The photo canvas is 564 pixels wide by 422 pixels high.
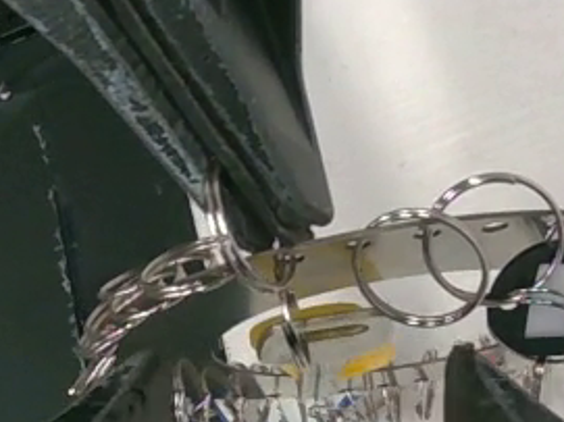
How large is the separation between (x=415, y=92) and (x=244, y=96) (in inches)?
10.04

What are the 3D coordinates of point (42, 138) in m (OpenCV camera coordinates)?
(-0.112, -0.034, 0.428)

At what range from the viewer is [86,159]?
1.367ft

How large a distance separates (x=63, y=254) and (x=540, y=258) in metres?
0.294

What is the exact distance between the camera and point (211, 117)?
13.7 centimetres

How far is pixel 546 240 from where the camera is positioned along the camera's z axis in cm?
14.3

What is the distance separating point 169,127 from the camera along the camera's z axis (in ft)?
0.452

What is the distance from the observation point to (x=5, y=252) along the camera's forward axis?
411 millimetres

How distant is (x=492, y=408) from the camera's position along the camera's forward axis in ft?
0.363

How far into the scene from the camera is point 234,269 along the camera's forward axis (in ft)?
0.484

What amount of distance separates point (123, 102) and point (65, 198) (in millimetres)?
286

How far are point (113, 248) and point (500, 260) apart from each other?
276mm

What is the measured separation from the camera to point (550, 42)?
373 mm

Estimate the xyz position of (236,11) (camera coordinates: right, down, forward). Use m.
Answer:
(-0.007, -0.033, 0.152)

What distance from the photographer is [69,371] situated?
1.248 ft

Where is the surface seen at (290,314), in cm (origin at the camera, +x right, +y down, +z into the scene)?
(0.1, 1.7, 14.9)
